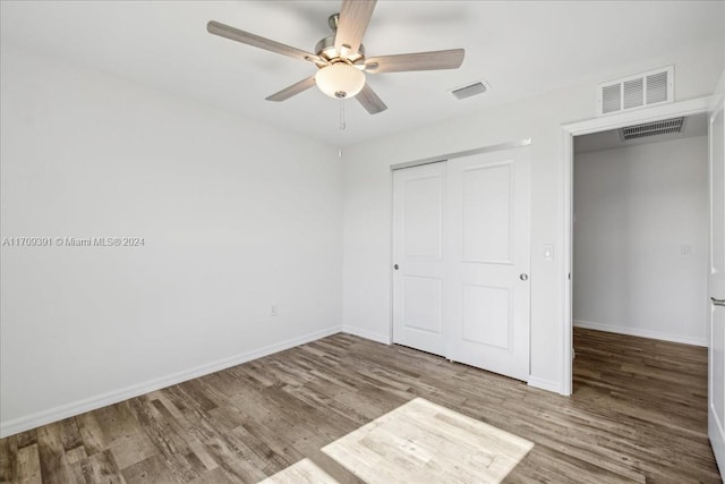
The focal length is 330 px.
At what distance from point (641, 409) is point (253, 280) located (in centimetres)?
350

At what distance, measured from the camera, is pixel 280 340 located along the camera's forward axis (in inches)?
146

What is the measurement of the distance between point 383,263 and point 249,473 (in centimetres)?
260

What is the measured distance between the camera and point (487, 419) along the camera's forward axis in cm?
231

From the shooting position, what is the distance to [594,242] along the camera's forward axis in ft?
15.1

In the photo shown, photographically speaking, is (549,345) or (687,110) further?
(549,345)

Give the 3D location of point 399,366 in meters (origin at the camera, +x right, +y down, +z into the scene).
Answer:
(0.37, 1.26, 3.28)

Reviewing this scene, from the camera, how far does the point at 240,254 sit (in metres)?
3.36

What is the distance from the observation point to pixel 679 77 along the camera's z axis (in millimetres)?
2236

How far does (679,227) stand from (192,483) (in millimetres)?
5504

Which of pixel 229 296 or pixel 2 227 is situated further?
pixel 229 296

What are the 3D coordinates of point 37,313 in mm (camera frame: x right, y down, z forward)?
(-2234, 491, 2238)

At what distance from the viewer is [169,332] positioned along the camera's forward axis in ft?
9.37

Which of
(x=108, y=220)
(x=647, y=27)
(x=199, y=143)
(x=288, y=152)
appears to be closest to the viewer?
(x=647, y=27)

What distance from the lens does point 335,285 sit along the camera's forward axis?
4387mm

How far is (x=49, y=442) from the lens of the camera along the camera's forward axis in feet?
6.81

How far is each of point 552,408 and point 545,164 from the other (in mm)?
1954

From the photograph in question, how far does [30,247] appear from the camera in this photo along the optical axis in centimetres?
222

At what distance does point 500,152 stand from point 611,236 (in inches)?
104

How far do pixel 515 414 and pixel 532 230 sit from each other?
149cm

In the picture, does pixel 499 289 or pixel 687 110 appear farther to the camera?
pixel 499 289

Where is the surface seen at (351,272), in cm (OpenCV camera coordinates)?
(-14, 41, 438)

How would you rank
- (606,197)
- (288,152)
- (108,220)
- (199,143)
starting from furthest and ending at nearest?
1. (606,197)
2. (288,152)
3. (199,143)
4. (108,220)
